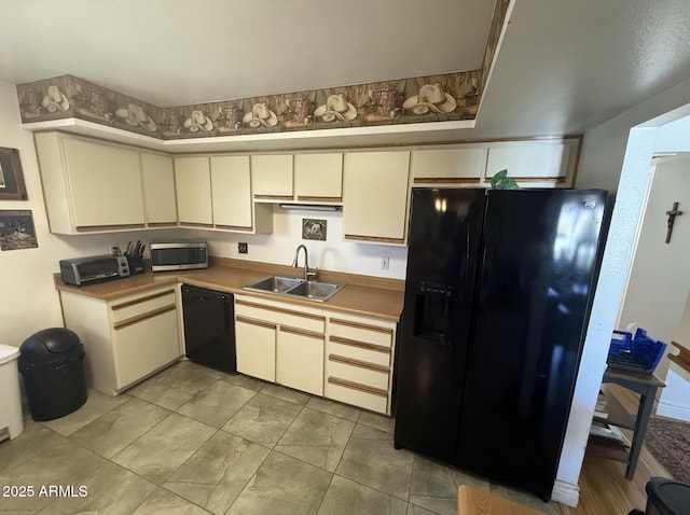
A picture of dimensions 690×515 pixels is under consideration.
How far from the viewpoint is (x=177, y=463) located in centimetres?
173

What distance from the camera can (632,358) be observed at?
71.0 inches

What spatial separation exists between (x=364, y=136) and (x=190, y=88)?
1352 mm

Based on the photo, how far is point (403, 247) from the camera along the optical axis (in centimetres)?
233

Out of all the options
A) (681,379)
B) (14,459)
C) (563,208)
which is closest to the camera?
(563,208)

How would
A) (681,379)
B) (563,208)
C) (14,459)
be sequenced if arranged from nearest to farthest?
1. (563,208)
2. (14,459)
3. (681,379)

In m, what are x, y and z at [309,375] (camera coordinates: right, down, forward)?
(-0.29, 0.98, 2.30)

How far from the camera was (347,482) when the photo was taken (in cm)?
167

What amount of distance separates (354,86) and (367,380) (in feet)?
6.99

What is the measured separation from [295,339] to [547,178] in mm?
2152

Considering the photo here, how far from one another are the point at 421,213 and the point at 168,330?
252cm

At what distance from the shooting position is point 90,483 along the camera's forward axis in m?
1.60

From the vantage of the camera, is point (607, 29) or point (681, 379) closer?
point (607, 29)

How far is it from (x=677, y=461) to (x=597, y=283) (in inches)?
66.3

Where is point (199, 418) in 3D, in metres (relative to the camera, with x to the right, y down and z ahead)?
(-1.10, 1.22, 2.10)

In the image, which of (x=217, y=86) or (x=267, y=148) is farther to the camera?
(x=267, y=148)

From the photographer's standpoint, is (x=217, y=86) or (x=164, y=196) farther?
(x=164, y=196)

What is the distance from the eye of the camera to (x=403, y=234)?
212 cm

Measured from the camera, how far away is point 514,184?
1.57m

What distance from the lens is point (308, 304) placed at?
219 cm

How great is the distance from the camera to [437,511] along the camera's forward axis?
59.7 inches

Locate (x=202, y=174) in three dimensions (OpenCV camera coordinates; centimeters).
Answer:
(-140, -82, 273)

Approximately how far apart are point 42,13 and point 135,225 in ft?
5.24
